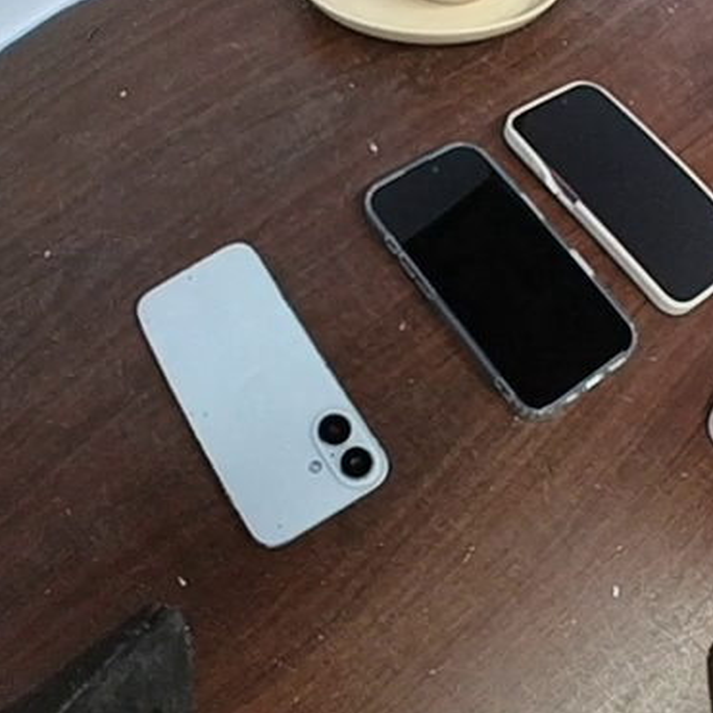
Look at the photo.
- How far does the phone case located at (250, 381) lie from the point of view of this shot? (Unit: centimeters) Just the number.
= 29.2
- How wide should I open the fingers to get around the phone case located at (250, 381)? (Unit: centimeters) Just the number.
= 6.9
